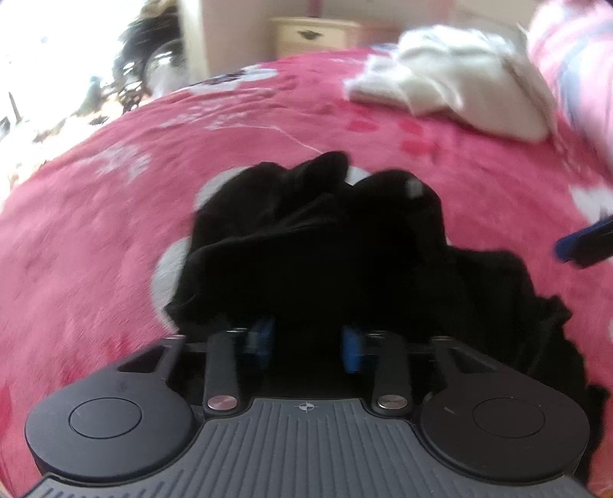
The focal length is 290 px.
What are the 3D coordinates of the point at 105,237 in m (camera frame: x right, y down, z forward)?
(-0.202, -0.015, 0.235)

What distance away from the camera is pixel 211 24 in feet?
3.50

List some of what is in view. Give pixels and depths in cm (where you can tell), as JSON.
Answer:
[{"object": "pink blanket", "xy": [96, 215], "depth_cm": 25.6}, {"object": "black garment", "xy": [318, 245]}]

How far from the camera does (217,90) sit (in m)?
0.46

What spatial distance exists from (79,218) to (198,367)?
0.29m

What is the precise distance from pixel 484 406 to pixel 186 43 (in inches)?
74.27

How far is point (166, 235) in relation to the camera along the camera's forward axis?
236 mm

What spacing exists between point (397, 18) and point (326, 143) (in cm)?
135.4

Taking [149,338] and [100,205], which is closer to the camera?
[149,338]

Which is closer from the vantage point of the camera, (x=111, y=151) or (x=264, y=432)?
(x=264, y=432)

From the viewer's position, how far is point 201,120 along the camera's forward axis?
375 mm

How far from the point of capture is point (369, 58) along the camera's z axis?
552 millimetres

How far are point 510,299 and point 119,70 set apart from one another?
7.068 feet

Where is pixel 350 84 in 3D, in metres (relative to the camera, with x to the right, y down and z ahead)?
(0.072, -0.288, 0.431)

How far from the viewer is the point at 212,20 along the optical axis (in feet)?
3.44

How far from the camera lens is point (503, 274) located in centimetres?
14.8

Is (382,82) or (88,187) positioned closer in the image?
(88,187)

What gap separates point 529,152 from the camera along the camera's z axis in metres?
0.35
